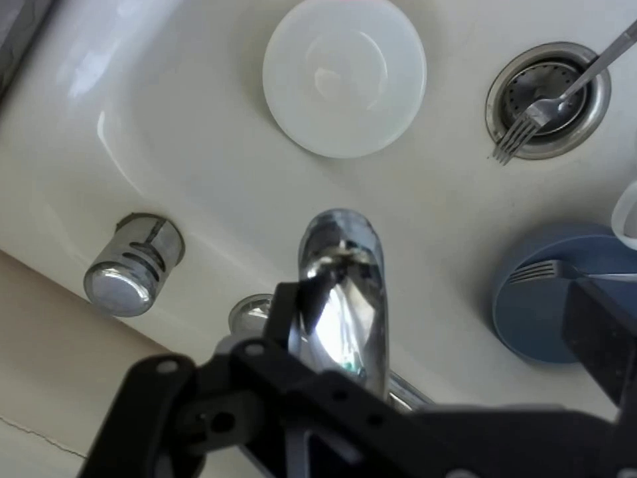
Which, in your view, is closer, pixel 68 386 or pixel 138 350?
pixel 68 386

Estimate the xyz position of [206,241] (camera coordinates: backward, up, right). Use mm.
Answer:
(-330, -2, -74)

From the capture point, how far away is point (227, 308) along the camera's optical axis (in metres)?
0.357

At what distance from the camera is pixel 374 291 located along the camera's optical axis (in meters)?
0.147

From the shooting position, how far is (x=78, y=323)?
1.202ft

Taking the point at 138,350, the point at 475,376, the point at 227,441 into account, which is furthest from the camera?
the point at 475,376

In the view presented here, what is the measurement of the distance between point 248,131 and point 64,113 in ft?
0.522

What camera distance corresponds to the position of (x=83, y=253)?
333 mm

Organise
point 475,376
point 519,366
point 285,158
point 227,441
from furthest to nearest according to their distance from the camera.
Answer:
point 519,366, point 475,376, point 285,158, point 227,441

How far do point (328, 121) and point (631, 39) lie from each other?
270 mm

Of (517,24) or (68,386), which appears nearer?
(68,386)

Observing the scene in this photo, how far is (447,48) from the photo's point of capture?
0.426 metres

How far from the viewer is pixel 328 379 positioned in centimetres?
9.6

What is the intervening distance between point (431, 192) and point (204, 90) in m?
0.243

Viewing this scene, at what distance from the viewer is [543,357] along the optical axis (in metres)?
0.526

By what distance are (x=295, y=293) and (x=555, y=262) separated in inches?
17.84

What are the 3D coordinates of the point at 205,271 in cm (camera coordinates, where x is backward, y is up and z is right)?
(-34.1, -2.3, -7.8)

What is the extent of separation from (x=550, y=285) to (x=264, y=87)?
0.371 metres

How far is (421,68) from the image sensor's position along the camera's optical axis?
40.3 cm

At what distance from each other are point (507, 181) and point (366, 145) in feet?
0.535

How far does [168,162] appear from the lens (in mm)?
317

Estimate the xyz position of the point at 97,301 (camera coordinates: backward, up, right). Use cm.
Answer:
(-28.9, -3.6, -12.8)

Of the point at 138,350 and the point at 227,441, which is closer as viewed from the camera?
the point at 227,441
